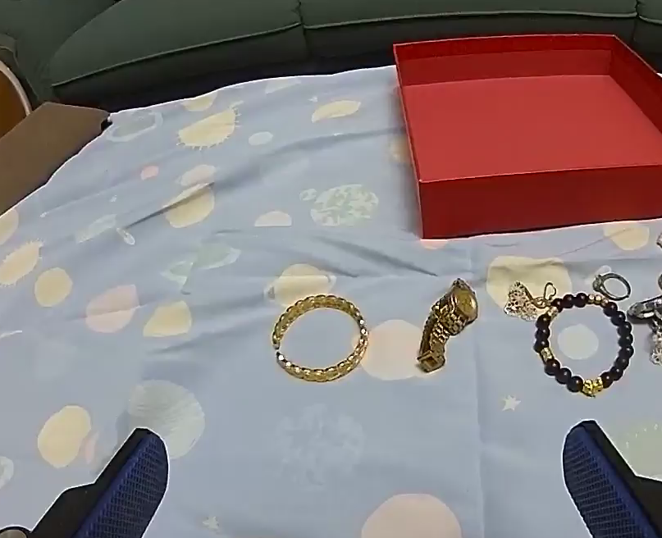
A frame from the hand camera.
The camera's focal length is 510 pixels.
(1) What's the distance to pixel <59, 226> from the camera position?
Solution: 45.5 cm
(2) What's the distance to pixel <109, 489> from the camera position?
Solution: 8.5 cm
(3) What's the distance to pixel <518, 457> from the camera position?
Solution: 22.2 cm
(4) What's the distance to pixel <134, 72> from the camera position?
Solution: 109.7 cm
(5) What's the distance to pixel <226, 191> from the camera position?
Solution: 42.3 cm
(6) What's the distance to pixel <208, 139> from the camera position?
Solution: 49.8 cm
